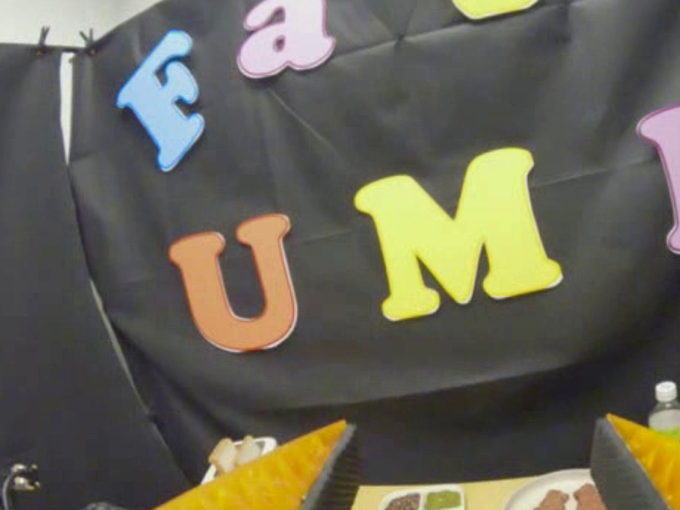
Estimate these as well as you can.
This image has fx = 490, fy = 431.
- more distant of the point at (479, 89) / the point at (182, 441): The point at (182, 441).
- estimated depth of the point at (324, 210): 41.1 inches.
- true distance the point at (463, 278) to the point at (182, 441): 36.0 inches.
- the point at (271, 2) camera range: 41.2 inches.
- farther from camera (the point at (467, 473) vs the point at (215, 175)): The point at (215, 175).
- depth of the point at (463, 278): 37.2 inches.
